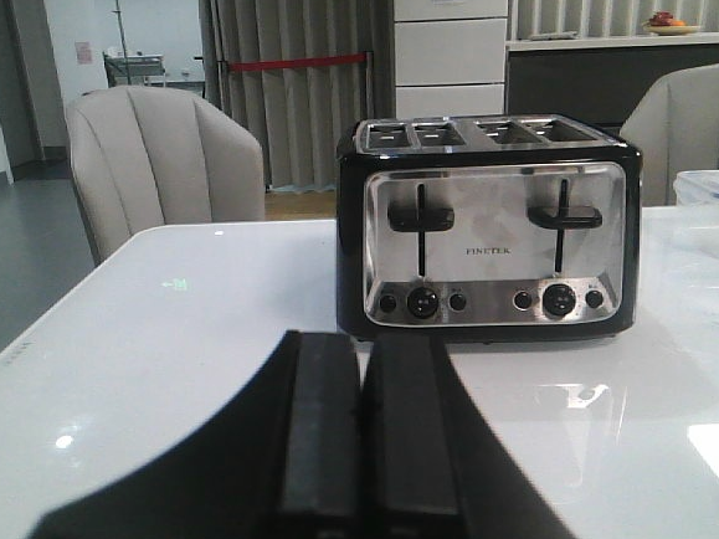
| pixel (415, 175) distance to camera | 490 mm |
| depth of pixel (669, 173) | 1661 mm |
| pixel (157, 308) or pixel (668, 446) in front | Pixel (668, 446) |
